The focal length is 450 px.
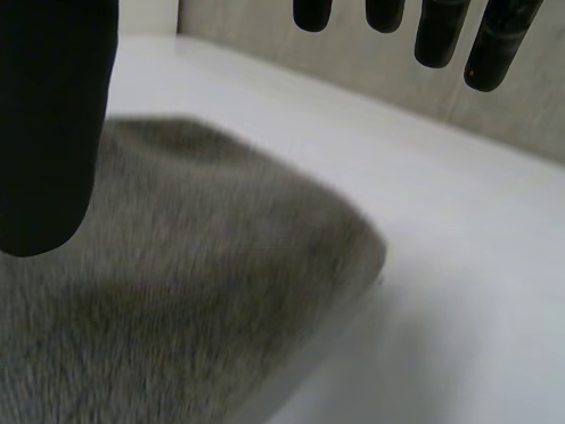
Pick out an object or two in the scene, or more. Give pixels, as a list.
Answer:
- towel (107, 298)

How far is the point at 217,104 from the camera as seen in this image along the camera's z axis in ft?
1.782

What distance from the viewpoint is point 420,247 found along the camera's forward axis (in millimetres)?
322

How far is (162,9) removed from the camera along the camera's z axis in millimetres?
843

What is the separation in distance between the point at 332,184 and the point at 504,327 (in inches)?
7.16

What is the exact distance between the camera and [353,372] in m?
0.211

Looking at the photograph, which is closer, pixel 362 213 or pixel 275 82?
pixel 362 213

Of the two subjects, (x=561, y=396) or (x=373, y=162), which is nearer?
(x=561, y=396)

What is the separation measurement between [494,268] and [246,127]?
0.959ft

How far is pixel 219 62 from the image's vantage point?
0.752 metres

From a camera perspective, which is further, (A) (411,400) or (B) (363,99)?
(B) (363,99)

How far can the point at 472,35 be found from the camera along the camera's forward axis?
0.578m

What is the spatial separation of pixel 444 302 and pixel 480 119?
42.0 cm

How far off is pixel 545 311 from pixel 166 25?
82.3 cm

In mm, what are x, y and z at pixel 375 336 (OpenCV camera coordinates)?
(48, 64, 234)

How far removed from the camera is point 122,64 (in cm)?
63.3

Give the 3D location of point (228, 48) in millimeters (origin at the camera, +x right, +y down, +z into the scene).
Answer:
(-102, -311, 841)

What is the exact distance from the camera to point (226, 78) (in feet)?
2.187
